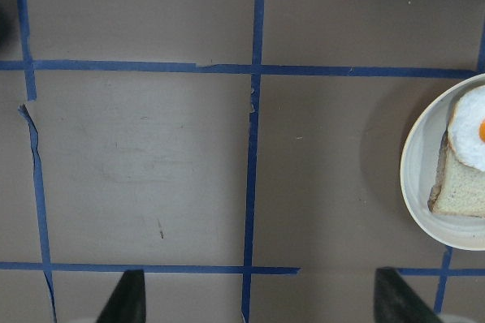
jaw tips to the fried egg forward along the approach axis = 23.8 cm.
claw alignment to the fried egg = Right 23.3 cm, then up 4.5 cm.
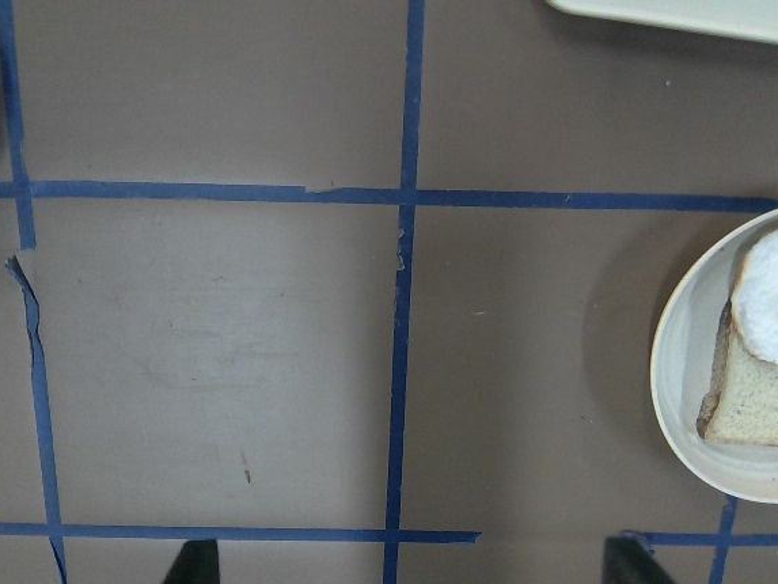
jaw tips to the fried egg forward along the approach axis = 23.4 cm.
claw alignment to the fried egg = Right 23.2 cm, then up 4.9 cm.
